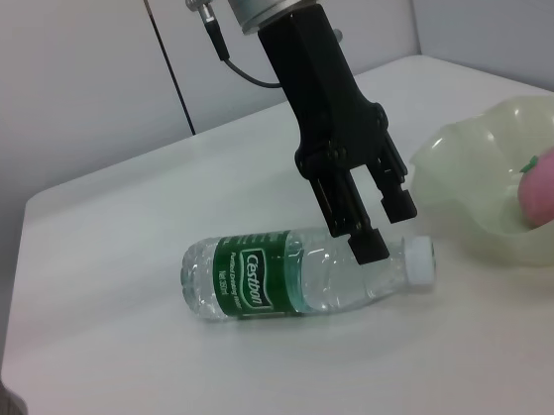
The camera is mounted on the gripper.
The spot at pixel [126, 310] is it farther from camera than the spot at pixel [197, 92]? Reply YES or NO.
NO
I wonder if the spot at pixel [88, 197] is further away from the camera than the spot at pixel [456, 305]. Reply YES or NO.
YES
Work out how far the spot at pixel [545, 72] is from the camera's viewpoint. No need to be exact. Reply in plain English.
About 27 inches from the camera.
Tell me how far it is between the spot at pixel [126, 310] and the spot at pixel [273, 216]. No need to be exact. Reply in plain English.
About 7 inches apart.
